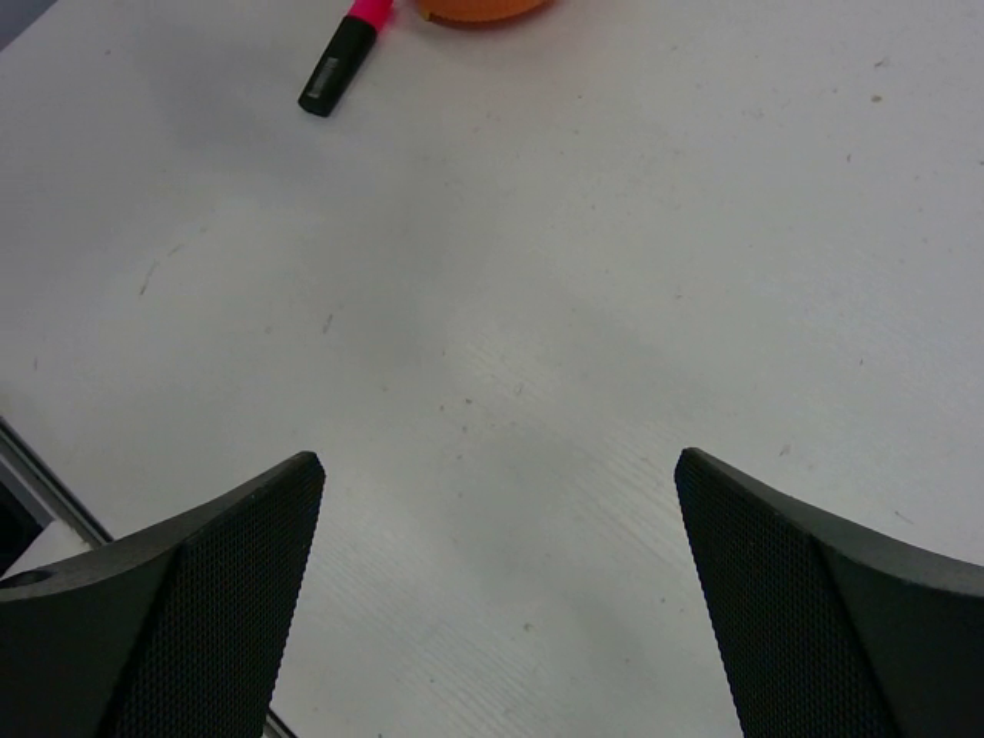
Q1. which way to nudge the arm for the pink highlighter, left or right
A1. left

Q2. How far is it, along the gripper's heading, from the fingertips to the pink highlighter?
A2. 0.370 m

